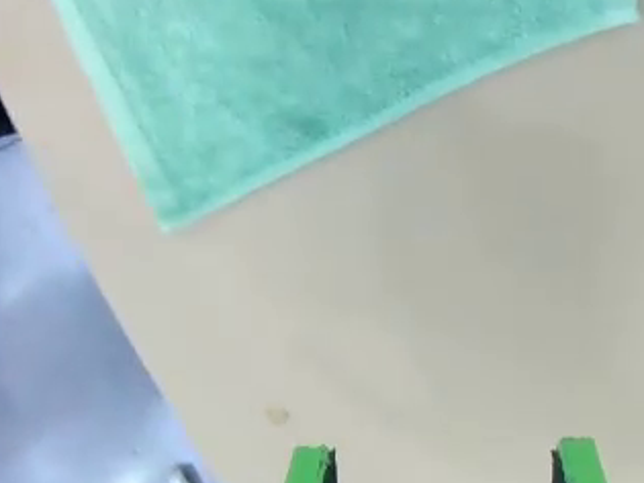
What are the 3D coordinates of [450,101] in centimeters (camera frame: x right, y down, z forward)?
(6.9, -7.7, 39.8)

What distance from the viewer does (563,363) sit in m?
0.429

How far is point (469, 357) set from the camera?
1.496 ft

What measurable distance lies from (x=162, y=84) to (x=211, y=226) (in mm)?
101

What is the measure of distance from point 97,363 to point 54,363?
19.9 cm

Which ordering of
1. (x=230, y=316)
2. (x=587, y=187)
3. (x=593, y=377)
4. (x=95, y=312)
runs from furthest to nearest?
(x=95, y=312), (x=230, y=316), (x=593, y=377), (x=587, y=187)

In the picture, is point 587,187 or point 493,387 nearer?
point 587,187

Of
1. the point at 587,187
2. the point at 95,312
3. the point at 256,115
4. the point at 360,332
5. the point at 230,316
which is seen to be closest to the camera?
the point at 587,187

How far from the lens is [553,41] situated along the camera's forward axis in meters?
0.360

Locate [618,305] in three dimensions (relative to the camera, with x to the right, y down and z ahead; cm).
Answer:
(16.9, 3.6, 40.0)

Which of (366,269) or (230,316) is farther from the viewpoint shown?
(230,316)

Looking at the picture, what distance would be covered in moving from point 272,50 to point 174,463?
1.864m

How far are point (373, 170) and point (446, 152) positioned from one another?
4.8 cm

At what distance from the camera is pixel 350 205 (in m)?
0.451

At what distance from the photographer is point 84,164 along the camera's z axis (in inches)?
21.16

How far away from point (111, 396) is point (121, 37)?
70.12 inches

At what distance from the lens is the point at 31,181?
1883mm

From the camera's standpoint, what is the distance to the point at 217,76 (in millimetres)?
455

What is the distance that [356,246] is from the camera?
461 mm

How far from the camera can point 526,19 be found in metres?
0.363

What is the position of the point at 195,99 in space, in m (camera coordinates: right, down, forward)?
(-0.083, -0.091, 0.469)

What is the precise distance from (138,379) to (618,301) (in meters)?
1.779

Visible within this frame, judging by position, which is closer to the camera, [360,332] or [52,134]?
[360,332]
